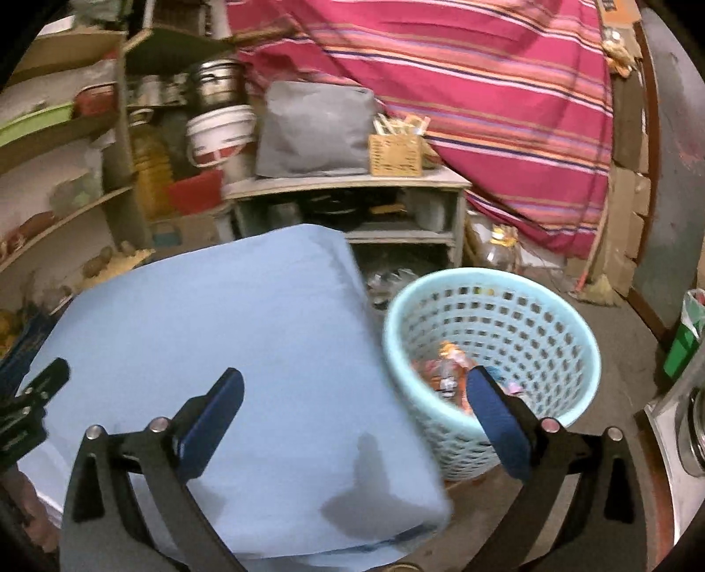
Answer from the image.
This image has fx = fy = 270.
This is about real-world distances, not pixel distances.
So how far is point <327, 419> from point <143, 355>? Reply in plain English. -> They're about 0.268 m apart.
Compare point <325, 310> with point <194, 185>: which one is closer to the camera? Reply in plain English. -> Point <325, 310>, it seems.
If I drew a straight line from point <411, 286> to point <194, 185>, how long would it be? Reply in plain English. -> Close to 0.819 m.
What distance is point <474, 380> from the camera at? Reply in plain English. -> Somewhere near 0.099 m.
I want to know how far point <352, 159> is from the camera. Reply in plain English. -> Close to 0.785 m.
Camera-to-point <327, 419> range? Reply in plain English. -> It's 0.202 m away.
